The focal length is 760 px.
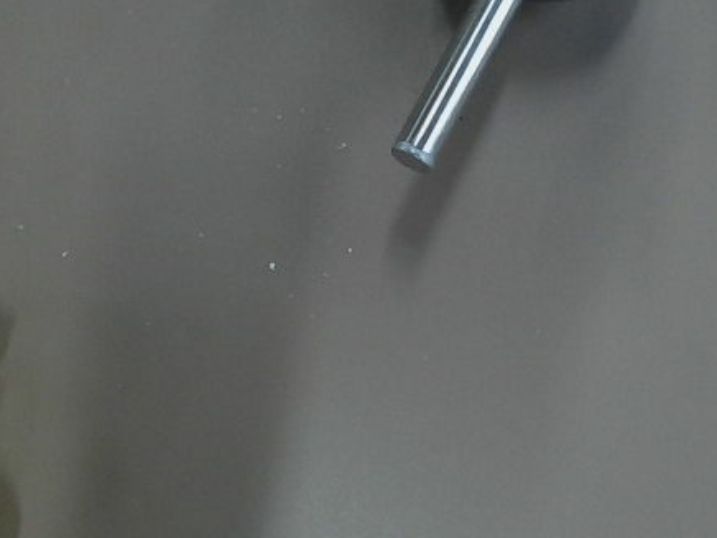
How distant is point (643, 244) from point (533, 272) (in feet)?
0.179

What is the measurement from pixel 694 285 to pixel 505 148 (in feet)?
0.365

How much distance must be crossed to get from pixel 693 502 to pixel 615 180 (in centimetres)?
15.7

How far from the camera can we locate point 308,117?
36.7 centimetres

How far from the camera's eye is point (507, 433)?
1.170 ft

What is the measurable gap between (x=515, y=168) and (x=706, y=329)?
119 millimetres

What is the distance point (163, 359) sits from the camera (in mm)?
364

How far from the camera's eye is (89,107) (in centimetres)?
37.0

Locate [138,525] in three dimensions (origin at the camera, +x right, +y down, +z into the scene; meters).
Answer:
(-0.103, 0.120, 0.360)

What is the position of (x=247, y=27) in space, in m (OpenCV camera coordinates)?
(-0.053, -0.116, 0.370)

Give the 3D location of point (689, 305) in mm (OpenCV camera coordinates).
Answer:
(158, 17, 356)

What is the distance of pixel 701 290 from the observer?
356 mm

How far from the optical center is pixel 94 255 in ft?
1.204

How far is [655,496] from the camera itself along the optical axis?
0.353 metres

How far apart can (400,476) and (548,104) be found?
0.191m

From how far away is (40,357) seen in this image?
0.366 m

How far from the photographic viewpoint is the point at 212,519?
14.15 inches

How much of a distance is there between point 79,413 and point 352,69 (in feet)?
0.683
